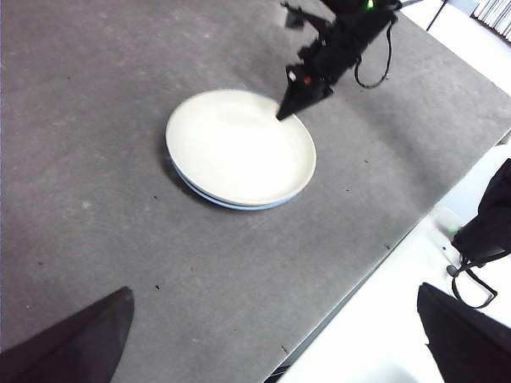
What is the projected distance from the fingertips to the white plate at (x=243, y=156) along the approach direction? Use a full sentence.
The along-axis distance from the fingertips to the white plate at (x=243, y=156) works out to 43.8 centimeters.
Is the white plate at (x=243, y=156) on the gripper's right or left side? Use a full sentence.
In the photo, the white plate at (x=243, y=156) is found to the left of the gripper.
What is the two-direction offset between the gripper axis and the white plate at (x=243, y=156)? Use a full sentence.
The sideways and vertical offset from the gripper's axis to the white plate at (x=243, y=156) is 5.0 centimeters left and 6.0 centimeters down.
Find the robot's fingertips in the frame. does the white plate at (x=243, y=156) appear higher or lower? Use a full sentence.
In the frame, the white plate at (x=243, y=156) appears higher than the robot's fingertips.
